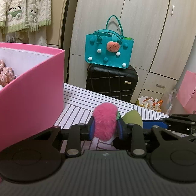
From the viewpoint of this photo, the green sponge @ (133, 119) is 15.1 cm away.
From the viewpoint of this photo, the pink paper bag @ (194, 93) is 56.1 cm away.
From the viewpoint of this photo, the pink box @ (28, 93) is 9.1 cm away.
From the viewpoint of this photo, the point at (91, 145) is 15.7 cm away.
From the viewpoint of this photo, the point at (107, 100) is 24.9 cm away.
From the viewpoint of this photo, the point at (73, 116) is 19.6 cm away.
